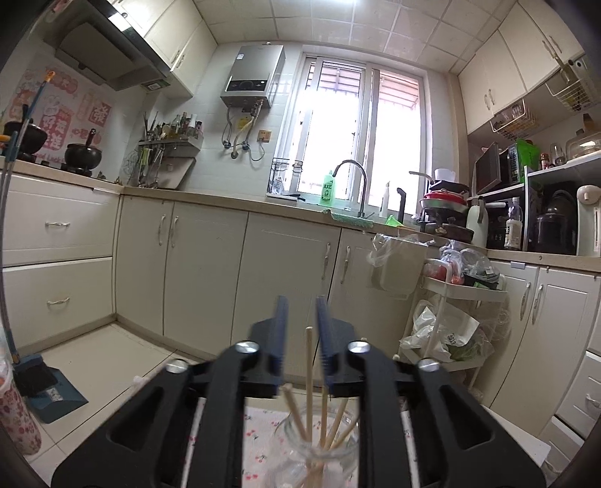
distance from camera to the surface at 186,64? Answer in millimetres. about 1213 millimetres
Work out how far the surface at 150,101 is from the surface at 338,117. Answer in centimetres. about 155.0 centimetres
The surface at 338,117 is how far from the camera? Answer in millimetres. about 1580 millimetres
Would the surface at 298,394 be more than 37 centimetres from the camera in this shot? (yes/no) yes
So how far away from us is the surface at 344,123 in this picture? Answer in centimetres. about 157.8 centimetres
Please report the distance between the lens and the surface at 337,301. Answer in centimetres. about 89.4 centimetres
